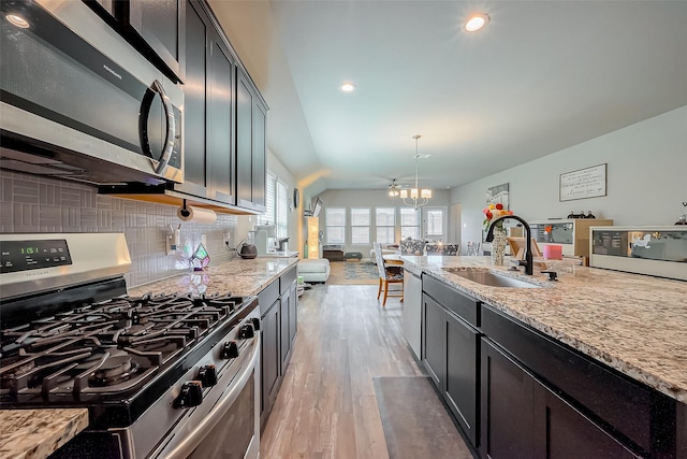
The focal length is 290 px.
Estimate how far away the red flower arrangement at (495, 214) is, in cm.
226.2
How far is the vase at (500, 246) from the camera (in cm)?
233.0
